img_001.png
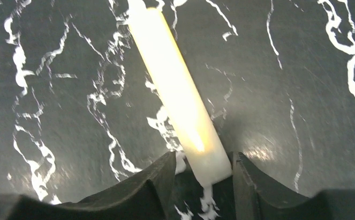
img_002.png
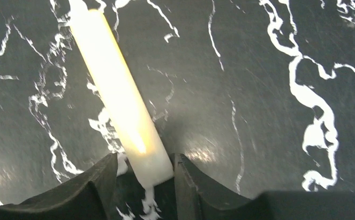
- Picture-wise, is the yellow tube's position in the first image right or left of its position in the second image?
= right
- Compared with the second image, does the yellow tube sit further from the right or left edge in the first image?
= left
